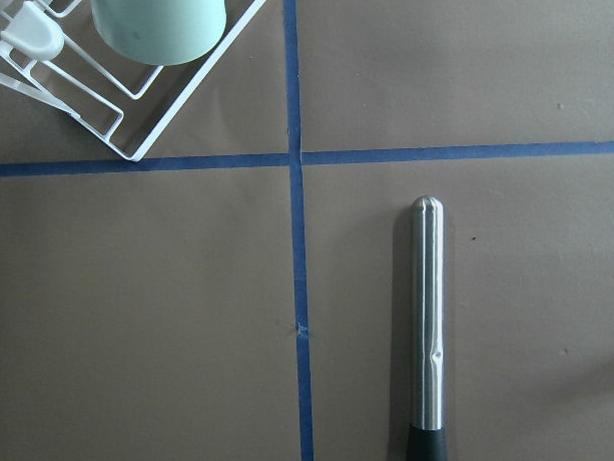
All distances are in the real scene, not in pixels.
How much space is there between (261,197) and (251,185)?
1.2 centimetres

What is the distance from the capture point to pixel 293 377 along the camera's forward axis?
0.361 metres

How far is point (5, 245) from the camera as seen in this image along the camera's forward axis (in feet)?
1.159

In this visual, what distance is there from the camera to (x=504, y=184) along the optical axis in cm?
36.0

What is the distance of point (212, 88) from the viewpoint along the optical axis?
35.3cm

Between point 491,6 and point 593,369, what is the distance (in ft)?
0.960

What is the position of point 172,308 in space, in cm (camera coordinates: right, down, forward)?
(-10.3, 6.0, 35.7)

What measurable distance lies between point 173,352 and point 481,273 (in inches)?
9.66

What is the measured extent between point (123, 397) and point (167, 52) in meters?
0.257

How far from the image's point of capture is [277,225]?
14.07 inches

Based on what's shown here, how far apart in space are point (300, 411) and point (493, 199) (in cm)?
22.1

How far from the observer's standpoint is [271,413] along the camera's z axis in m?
0.361

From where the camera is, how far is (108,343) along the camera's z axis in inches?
14.05

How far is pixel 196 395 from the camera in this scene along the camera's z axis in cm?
36.0

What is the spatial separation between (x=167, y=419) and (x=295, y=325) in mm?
123

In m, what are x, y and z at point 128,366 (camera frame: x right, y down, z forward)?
(-0.137, 0.104, 0.358)

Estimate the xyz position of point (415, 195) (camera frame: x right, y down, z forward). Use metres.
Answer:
(0.083, -0.027, 0.359)

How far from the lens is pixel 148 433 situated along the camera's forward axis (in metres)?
0.360
